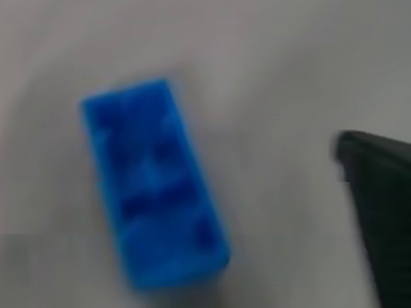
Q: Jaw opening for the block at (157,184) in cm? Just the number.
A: 1.6
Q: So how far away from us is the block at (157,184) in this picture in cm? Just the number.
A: 10.2
